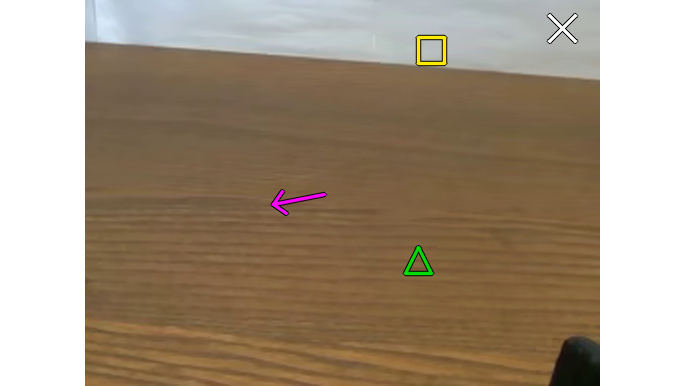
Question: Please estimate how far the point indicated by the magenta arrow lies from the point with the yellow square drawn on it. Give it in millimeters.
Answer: About 316 millimetres.

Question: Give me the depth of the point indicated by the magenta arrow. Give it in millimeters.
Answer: About 421 millimetres.

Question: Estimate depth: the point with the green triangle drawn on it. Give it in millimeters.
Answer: About 391 millimetres.

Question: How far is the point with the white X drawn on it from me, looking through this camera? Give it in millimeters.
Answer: About 641 millimetres.

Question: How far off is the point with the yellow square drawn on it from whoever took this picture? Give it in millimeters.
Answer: About 649 millimetres.

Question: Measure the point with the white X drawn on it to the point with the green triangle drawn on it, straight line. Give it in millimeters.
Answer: About 376 millimetres.

